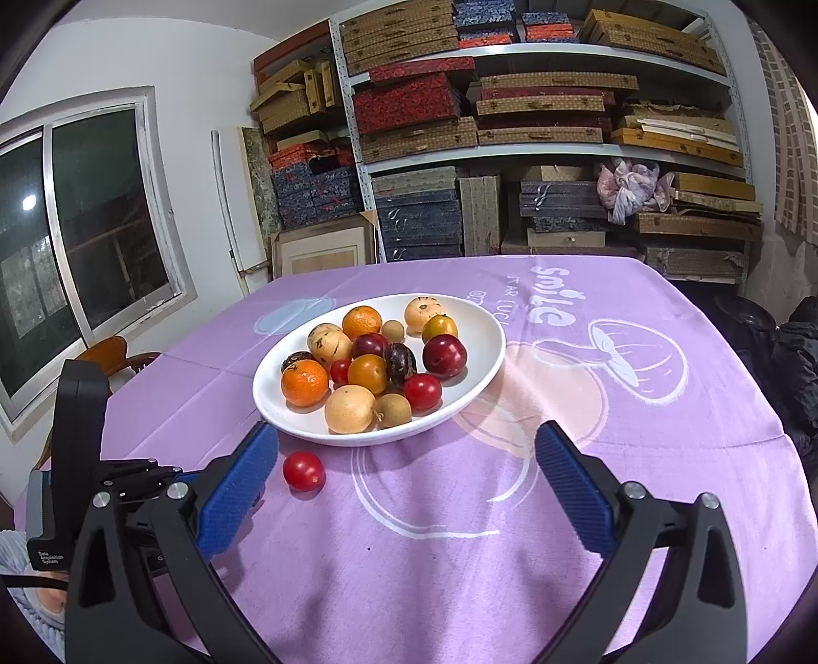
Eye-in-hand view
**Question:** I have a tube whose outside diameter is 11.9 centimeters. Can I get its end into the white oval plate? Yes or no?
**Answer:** yes

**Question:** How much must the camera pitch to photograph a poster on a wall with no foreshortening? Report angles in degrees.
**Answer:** around 27°

